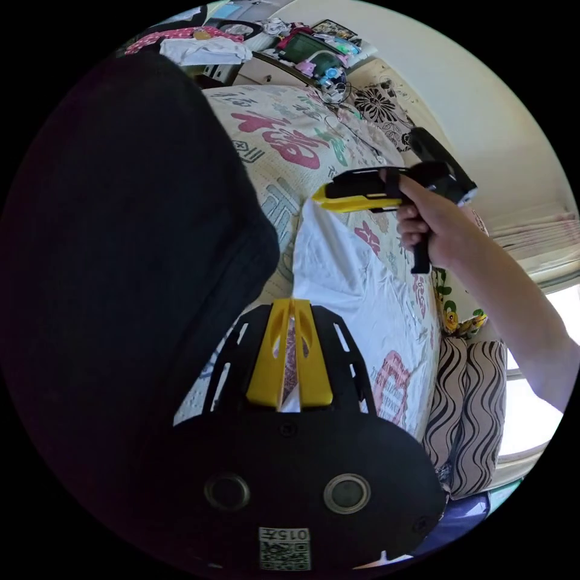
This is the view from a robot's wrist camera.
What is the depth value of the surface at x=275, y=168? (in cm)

21.1 centimetres

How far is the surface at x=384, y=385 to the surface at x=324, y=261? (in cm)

28.4 centimetres

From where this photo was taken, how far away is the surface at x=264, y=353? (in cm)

7.9 centimetres

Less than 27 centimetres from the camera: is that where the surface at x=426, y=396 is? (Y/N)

N

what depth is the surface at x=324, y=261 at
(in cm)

24.8 centimetres

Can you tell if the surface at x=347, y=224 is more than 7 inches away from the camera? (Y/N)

Y

